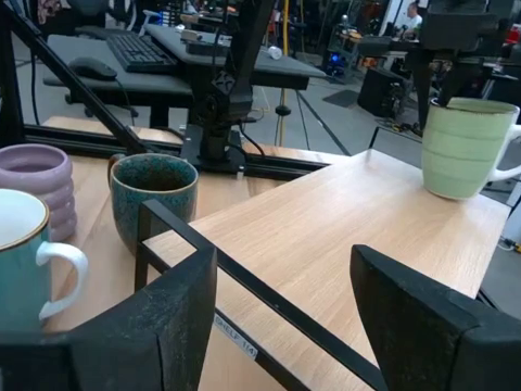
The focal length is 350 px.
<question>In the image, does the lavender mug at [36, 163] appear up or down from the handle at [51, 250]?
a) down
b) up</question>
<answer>b)</answer>
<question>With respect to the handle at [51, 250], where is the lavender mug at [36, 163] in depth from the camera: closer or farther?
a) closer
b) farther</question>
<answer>b)</answer>
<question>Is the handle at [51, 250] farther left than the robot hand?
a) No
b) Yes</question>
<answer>b)</answer>
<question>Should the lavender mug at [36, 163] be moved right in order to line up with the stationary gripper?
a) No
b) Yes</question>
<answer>b)</answer>
